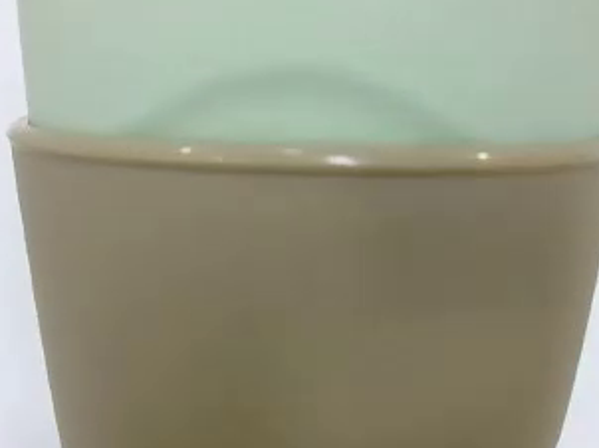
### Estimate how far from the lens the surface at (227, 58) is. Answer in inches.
The surface at (227, 58) lies at roughly 2.3 inches from the camera.

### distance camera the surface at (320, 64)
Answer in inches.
Looking through the camera, the surface at (320, 64) is about 2.3 inches away.

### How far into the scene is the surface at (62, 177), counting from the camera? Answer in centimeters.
The estimated depth of the surface at (62, 177) from the camera is 6.5 centimeters.

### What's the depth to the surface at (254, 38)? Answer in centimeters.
The surface at (254, 38) has a depth from the camera of 5.8 centimeters.

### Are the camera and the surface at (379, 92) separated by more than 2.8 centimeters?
yep

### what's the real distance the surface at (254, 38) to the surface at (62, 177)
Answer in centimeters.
The surface at (254, 38) and the surface at (62, 177) sit about 2.3 centimeters from each other.

